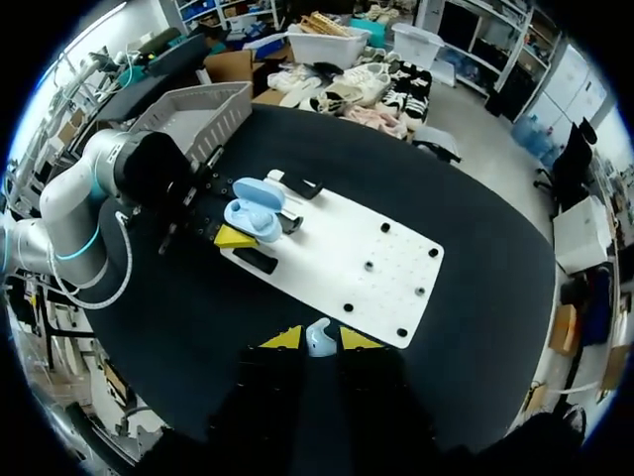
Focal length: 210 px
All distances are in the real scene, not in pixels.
Input: Please estimate how far the spot at pixel (173, 389) lies from the spot at pixel (373, 307). Round it.
Output: 14 inches.
Input: Next, the distance between the spot at pixel (148, 313) and the spot at pixel (432, 385). Round it.
Output: 19 inches.
Input: Hey, which is nearer the camera, the spot at pixel (173, 389) or the spot at pixel (148, 313)?
Output: The spot at pixel (173, 389).
Input: Tell me the distance from the viewpoint to the spot at pixel (432, 385). Round it.
Output: 9 inches.
Input: Of the spot at pixel (373, 307) and the spot at pixel (337, 189), which sits deeper in the scene?
Output: The spot at pixel (337, 189).
Input: the depth at the spot at pixel (368, 283)? Round it.
Output: 10 inches.
Input: how far is it the spot at pixel (368, 283) to the spot at pixel (182, 399)
Round it.
Output: 14 inches.
Input: Find the distance between the spot at pixel (182, 399) and the camera. Round it.
Output: 9 inches.
